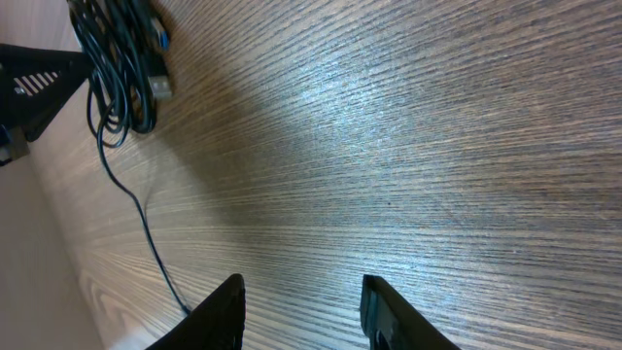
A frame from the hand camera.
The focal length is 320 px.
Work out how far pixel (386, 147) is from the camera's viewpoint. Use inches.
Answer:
4.9 inches
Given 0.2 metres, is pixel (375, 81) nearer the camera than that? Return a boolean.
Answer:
true
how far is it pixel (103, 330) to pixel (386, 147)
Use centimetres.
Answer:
84.7 centimetres
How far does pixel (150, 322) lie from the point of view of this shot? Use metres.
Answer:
0.427 metres
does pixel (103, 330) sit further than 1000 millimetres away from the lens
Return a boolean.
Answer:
false
